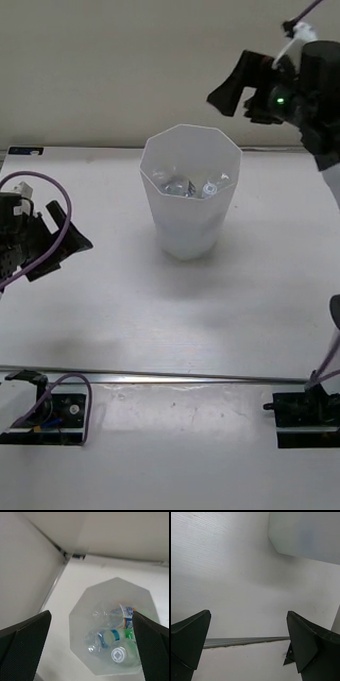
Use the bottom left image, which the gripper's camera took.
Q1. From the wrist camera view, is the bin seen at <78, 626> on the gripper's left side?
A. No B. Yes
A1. B.

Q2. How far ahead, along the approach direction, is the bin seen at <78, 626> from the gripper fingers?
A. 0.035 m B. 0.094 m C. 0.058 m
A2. B.

